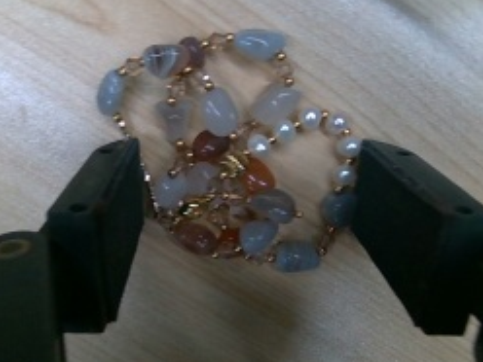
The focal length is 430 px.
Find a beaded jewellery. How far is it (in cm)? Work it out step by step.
Pixel: (221, 203)
Edges: (185, 39), (304, 269)
Size in pixels = sqrt((304 - 185)**2 + (269 - 39)**2) = 259 px
Physical size ~ 6.1 cm
Depth = focal length * physical size / size in pixels = 430 * 6.1 / 259 = 10.1 cm
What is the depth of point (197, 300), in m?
0.110
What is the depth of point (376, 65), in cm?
10.0
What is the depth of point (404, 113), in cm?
10.2
